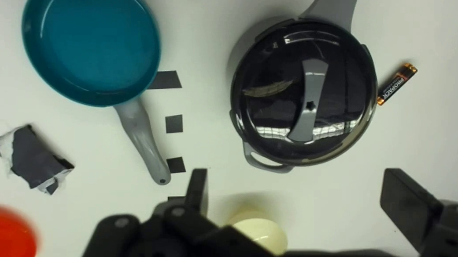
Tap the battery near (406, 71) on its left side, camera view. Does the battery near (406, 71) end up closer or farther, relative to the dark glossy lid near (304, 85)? farther
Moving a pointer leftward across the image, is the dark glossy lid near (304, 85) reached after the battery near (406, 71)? yes
